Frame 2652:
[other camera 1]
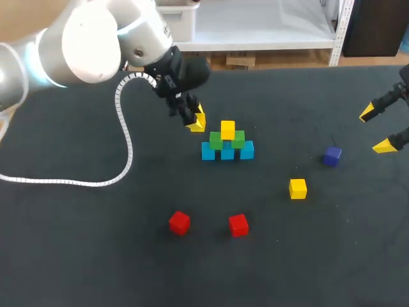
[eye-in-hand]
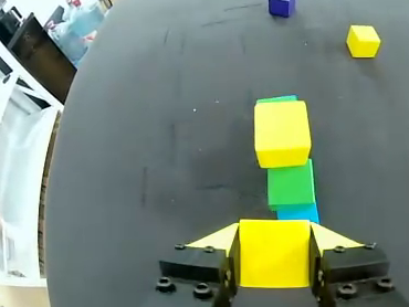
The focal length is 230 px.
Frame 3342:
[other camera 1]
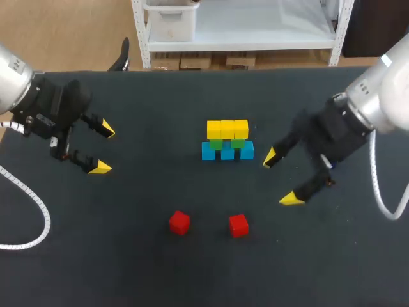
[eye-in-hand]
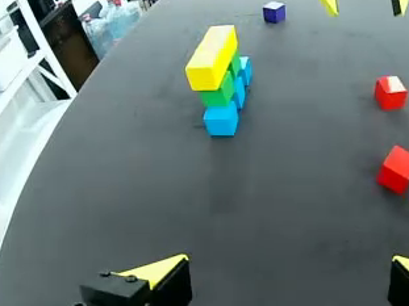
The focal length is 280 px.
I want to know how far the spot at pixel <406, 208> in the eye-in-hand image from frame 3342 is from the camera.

roughly 20.8 centimetres

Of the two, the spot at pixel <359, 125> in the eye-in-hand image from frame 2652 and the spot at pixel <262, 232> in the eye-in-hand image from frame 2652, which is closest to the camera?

the spot at pixel <262, 232> in the eye-in-hand image from frame 2652

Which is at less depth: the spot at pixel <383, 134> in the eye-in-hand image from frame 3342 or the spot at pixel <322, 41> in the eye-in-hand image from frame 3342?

the spot at pixel <383, 134> in the eye-in-hand image from frame 3342

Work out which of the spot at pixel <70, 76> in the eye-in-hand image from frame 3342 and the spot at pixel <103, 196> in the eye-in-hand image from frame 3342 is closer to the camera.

the spot at pixel <103, 196> in the eye-in-hand image from frame 3342

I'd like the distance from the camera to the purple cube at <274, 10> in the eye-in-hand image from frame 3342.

roughly 44.8 centimetres

